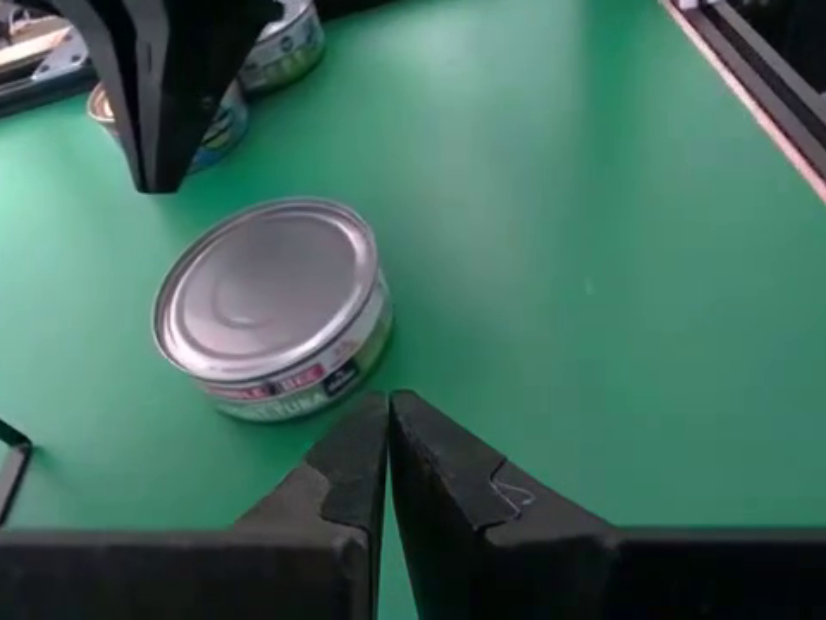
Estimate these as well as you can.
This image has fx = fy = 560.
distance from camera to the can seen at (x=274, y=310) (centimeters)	19
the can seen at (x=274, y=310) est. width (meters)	0.08
